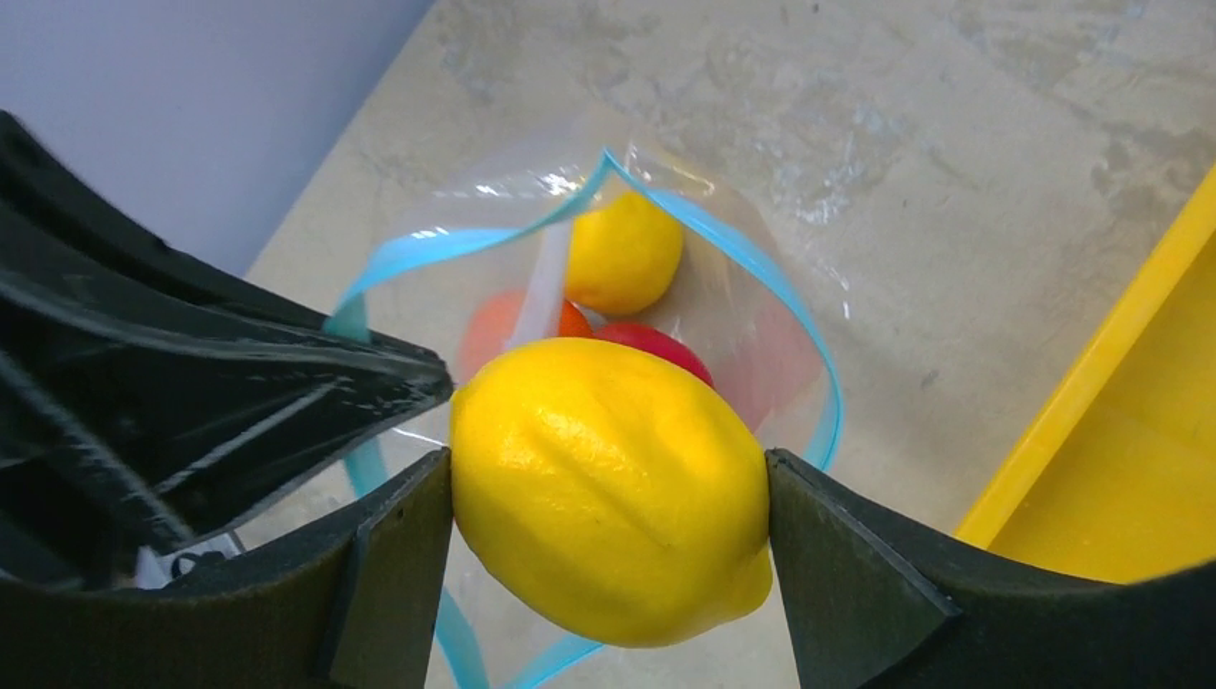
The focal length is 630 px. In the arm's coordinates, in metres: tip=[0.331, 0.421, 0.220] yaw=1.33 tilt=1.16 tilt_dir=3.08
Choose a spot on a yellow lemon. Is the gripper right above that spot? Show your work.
Yellow lemon: at (627, 243)
Where the gripper would land: (611, 463)
Error right in the image ~ -0.047 m, after correcting for the viewing angle (in raw pixels, the point is right of the landing spot)
Error up in the image ~ 0.131 m
Image right, in the arm's axes = (cos(yaw), sin(yaw)) = (cos(1.33), sin(1.33)) = (0.238, 0.971)
Image up, in the arm's axes = (-sin(yaw), cos(yaw)) = (-0.971, 0.238)
Move = error right * image right + error up * image up = -0.047 * (0.238, 0.971) + 0.131 * (-0.971, 0.238) = (-0.138, -0.014) m
Target = tip + move = (0.331, 0.421) + (-0.138, -0.014) = (0.193, 0.407) m
Length of the move = sqrt((-0.138)**2 + (-0.014)**2) = 0.139 m
Lined up (within 0.02 m)? 0.139 >= 0.02, so no
